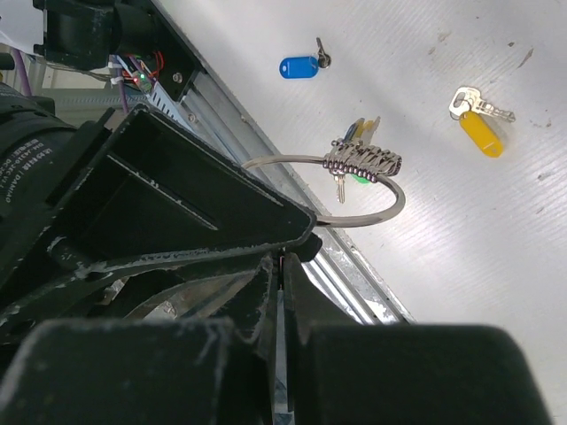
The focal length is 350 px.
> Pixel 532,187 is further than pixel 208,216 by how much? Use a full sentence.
Relative to pixel 208,216, pixel 532,187 is further back by 6.2 inches.
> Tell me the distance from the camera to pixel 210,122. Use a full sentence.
Pixel 210,122 sits 18.6 inches from the camera.
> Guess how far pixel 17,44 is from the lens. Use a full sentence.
Relative to the camera, pixel 17,44 sits at a depth of 14.0 inches.
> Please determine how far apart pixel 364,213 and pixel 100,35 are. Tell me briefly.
Straight-line distance, pixel 364,213 to pixel 100,35: 14.3 inches.
